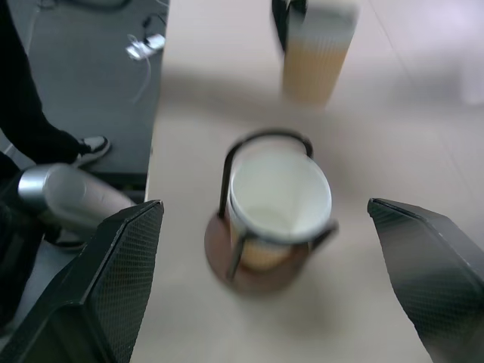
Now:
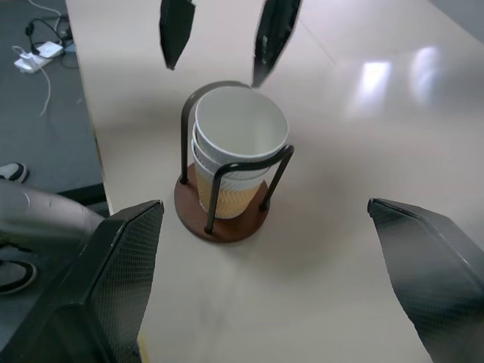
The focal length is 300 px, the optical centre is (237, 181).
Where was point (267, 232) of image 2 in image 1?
[292, 297]
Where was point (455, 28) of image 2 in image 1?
out of view
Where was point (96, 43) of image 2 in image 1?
[182, 54]
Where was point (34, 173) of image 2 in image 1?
[116, 149]
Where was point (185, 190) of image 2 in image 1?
[219, 226]
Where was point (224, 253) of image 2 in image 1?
[240, 306]
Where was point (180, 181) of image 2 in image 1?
[216, 214]
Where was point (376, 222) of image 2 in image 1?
on the gripper
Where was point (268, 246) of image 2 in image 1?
[288, 312]
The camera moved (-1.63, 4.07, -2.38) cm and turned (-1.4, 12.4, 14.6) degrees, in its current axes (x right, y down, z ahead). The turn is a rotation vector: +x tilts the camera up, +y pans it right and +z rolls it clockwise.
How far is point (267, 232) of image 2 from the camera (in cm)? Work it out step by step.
Match in image 1: (292, 297)
Lens distortion: small
Corrected for the turn = (292, 297) rotated by (1.4, -12.4, -14.6) degrees = (252, 277)
Parallax in y = 277 − 232 = 45 px
Pixels from centre = 277 − 181 = 96 px
Depth = (focal length × move down − pixels from centre × move ahead) / parallax = (300 × 4.07 − 96 × (-2.38)) / 45 = (1221 − (-228.48)) / 45 = 1449.48 / 45 = 32.2 cm
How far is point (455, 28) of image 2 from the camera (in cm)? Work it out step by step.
Match in image 1: out of view, so can't triangulate
Depth by eye ≈ 64.5 cm
